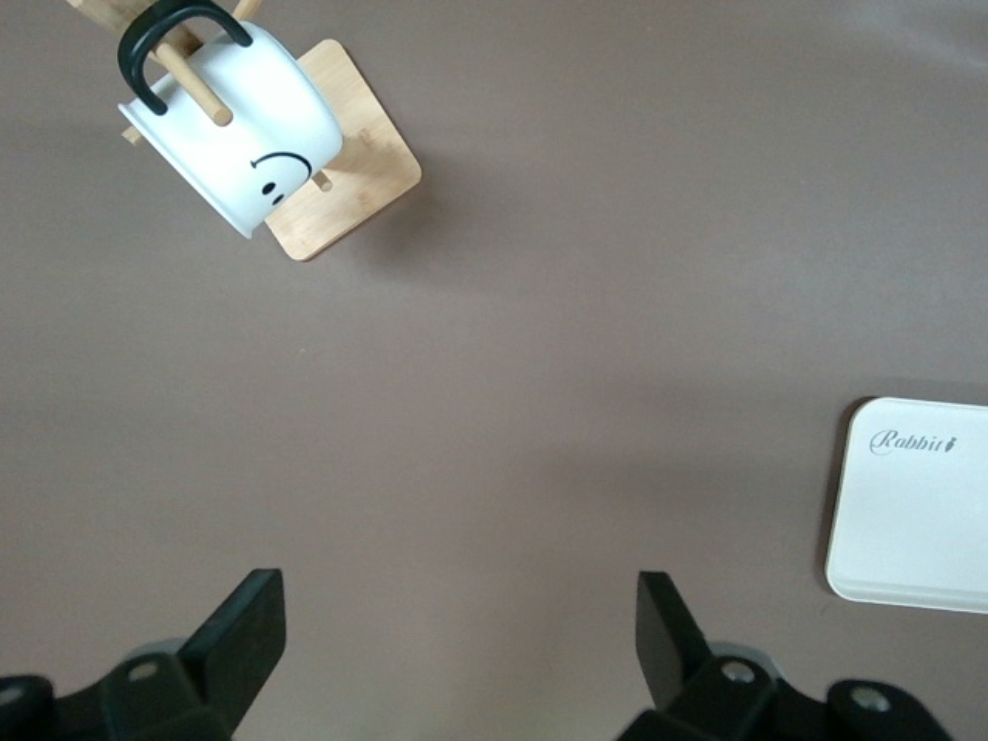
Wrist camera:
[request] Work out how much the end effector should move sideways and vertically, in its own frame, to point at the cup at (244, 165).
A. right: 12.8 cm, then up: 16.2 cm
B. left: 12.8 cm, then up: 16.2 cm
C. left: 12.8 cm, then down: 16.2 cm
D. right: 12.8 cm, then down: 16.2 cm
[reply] B. left: 12.8 cm, then up: 16.2 cm
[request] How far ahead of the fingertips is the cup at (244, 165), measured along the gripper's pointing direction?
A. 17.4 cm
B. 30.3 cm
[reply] A. 17.4 cm
